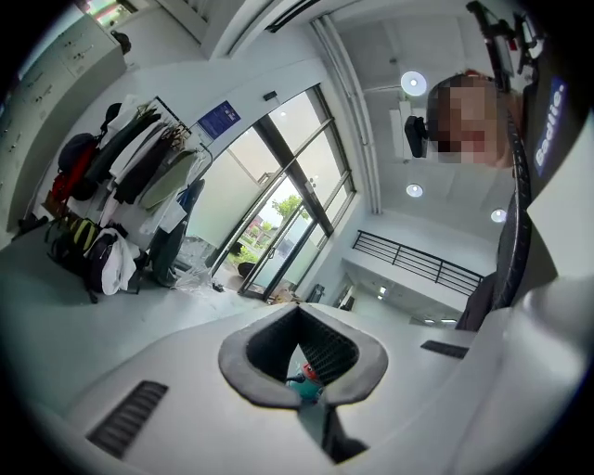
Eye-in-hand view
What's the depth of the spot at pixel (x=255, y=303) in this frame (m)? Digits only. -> 2.74
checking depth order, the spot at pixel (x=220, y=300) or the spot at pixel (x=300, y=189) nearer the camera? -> spot at pixel (x=220, y=300)
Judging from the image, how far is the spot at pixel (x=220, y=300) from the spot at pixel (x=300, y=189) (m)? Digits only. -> 2.63
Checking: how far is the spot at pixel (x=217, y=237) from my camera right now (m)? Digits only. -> 2.07
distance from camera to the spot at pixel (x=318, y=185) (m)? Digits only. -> 3.58
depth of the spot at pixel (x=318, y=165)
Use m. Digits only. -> 3.35
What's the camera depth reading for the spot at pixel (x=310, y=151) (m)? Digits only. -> 2.98
